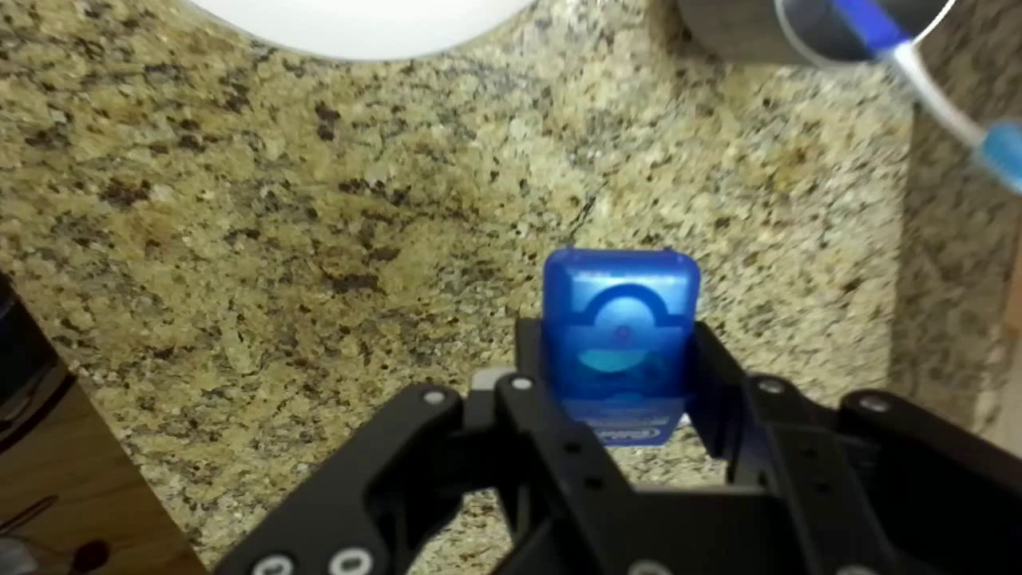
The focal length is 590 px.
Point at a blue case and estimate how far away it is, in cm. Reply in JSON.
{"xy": [619, 292], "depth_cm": 14.7}
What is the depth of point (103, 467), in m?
1.45
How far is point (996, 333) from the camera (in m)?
0.37
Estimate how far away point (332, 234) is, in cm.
34.6
